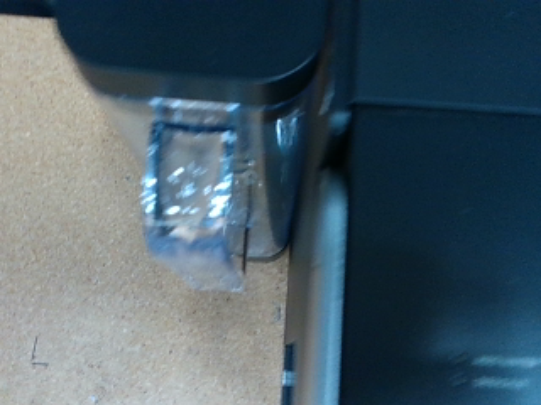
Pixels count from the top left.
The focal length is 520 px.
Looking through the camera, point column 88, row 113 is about 471 millimetres away.
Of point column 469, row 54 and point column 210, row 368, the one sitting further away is point column 210, row 368.
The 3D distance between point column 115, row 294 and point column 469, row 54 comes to 359 millimetres.
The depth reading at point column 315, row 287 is 133 millimetres.
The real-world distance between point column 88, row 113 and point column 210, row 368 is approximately 250 millimetres.
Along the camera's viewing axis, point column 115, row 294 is 428 millimetres out.
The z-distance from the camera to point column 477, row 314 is 125 millimetres.
